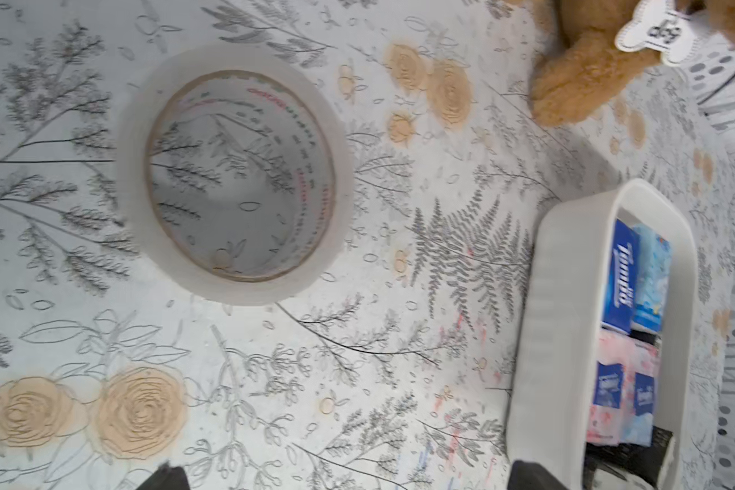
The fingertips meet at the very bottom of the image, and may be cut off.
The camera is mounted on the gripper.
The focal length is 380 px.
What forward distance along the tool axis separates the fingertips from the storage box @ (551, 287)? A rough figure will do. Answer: ~19 cm
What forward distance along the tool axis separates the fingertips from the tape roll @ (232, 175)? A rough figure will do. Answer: ~13 cm
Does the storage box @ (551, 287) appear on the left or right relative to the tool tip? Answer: Right
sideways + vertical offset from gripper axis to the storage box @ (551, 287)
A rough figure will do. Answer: 16 cm to the right, 6 cm down
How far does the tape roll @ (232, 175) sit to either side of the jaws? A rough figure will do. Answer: 6 cm to the left
